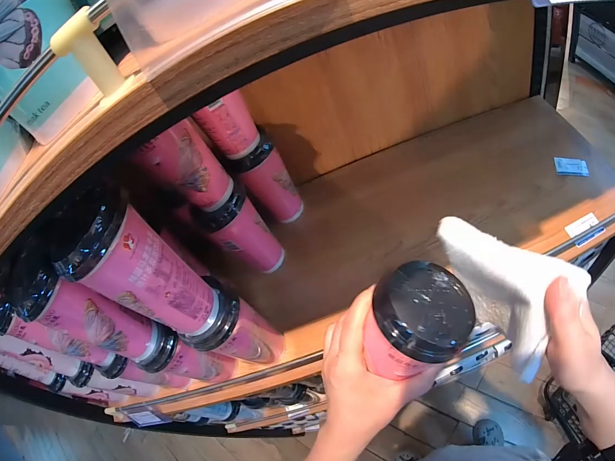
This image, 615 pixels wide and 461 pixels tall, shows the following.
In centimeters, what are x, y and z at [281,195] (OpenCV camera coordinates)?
(-4.5, -6.0, 58.4)

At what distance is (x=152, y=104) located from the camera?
117 mm

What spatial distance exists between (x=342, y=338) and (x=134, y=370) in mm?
347

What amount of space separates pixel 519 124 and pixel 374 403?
0.595 meters

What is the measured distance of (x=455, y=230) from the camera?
21.9 cm

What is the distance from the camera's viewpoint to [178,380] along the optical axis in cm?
51.7

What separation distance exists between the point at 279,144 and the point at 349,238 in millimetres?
209

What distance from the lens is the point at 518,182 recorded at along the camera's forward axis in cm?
49.6

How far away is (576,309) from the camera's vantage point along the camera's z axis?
16.5 centimetres

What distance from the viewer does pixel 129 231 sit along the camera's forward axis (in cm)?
23.9

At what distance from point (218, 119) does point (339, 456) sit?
1.360 feet

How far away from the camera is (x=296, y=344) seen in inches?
19.20

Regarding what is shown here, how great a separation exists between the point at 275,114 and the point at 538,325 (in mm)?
494

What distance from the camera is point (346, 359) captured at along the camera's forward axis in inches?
10.57

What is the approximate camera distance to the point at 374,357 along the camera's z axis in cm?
27.1

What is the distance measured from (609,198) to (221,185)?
0.622 meters

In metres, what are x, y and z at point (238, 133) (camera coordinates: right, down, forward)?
(-0.098, -0.132, 0.447)

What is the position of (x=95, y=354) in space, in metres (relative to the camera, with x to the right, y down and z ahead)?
(-0.284, 0.156, 0.357)
